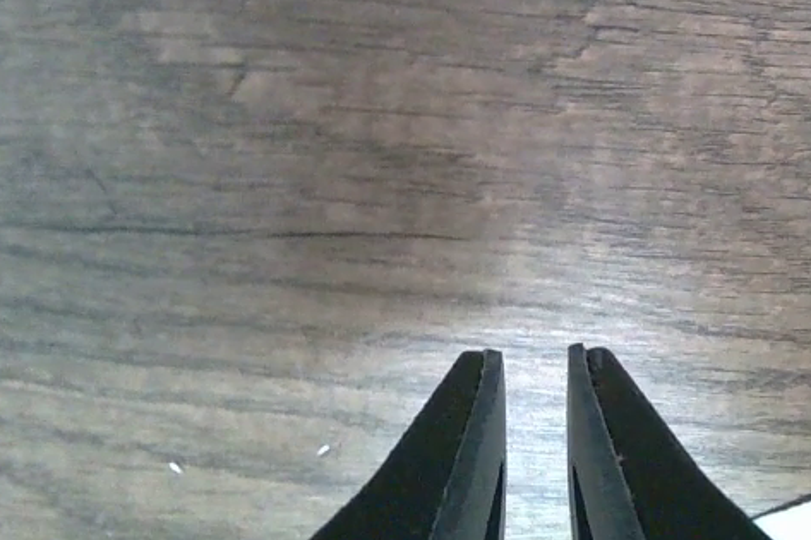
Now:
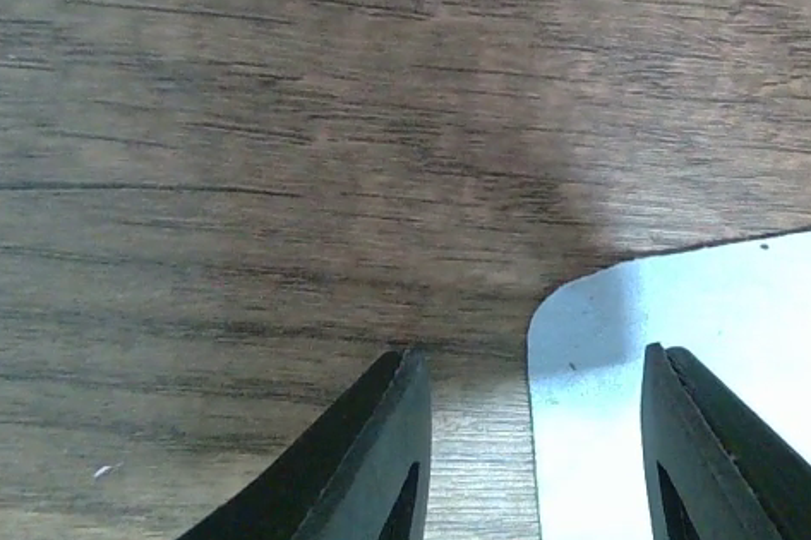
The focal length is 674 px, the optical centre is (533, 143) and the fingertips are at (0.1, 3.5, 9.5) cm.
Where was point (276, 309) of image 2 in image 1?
[452, 324]
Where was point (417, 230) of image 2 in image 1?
[551, 263]
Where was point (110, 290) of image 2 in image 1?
[339, 311]
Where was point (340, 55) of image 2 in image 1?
[501, 139]
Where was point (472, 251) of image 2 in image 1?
[590, 279]
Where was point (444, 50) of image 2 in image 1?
[571, 133]
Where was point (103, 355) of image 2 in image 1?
[331, 360]
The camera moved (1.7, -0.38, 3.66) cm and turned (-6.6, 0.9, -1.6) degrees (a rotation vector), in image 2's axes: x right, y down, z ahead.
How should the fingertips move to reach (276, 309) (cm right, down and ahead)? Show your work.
Same point in image 1: (452, 324)
Lens distortion: small
Corrected for the turn = (452, 324) rotated by (6.6, -0.9, 1.6) degrees = (439, 241)
Parallax in x = 439 - 276 = 163 px
Pixels from centre = 439 - 533 = -94 px
Depth = (focal length * move right - pixels from centre * move ahead) / parallax = (674 * 1.7 - (-94) * 3.66) / 163 = (1145.8 - (-344.04)) / 163 = 1489.84 / 163 = 9.1 cm
Right of the camera = (x - centre x) * depth / focal length = (276 - 533) * 9.1 / 674 = -3.5 cm
Down from the camera = (y - centre y) * depth / focal length = (309 - 143) * 9.1 / 674 = 2.2 cm
From the fingertips = (right, down, depth) - fingertips = (-3.5, 2.2, 9.1) - (0.1, 3.5, 9.5) = (-3.6, -1.3, -0.4) cm
Between the fingers? maybe
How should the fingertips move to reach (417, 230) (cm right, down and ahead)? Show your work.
Same point in image 1: (551, 263)
Lens distortion: small
Corrected for the turn = (551, 263) rotated by (6.6, -0.9, 1.6) degrees = (538, 184)
Parallax in x = 538 - 417 = 121 px
Pixels from centre = 538 - 533 = 5 px
Depth = (focal length * move right - pixels from centre * move ahead) / parallax = (674 * 1.7 - 5 * 3.66) / 121 = (1145.8 - 18.3) / 121 = 1127.5 / 121 = 9.3 cm
Right of the camera = (x - centre x) * depth / focal length = (417 - 533) * 9.3 / 674 = -1.6 cm
Down from the camera = (y - centre y) * depth / focal length = (230 - 143) * 9.3 / 674 = 1.2 cm
From the fingertips = (right, down, depth) - fingertips = (-1.6, 1.2, 9.3) - (0.1, 3.5, 9.5) = (-1.7, -2.3, -0.2) cm
Between the fingers? no
